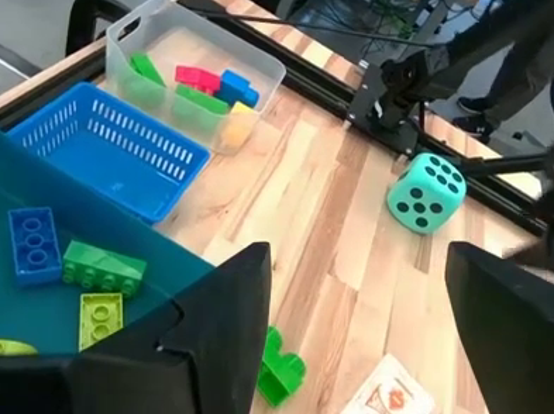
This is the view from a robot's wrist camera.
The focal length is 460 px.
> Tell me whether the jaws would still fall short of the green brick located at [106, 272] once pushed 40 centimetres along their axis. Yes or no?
No.
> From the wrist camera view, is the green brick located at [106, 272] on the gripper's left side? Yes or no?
Yes.
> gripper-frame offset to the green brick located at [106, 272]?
19.2 centimetres left, 14.7 centimetres down, 23.1 centimetres forward.
